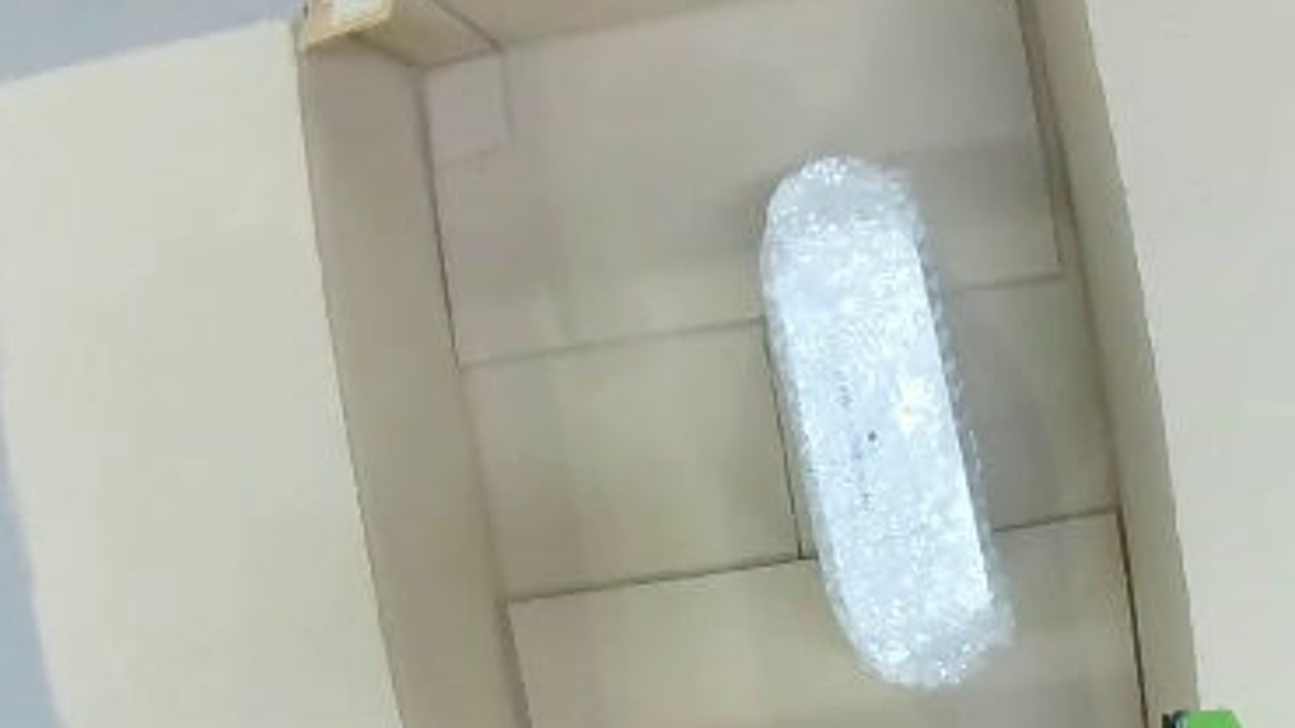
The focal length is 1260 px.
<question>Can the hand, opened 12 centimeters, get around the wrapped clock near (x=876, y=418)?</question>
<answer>Yes.</answer>
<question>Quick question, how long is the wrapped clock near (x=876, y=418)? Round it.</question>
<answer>18 centimeters.</answer>
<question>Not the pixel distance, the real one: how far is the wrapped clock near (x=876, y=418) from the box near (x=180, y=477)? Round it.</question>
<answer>23 centimeters.</answer>
